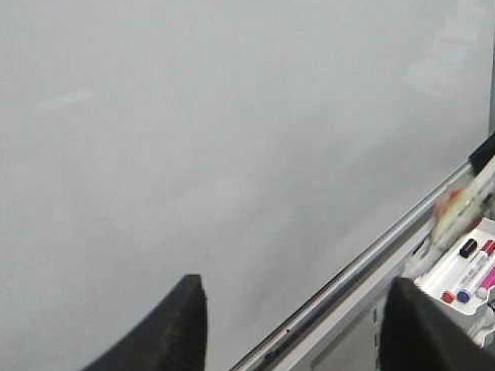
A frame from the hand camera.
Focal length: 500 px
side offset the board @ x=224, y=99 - left by 4.5 cm
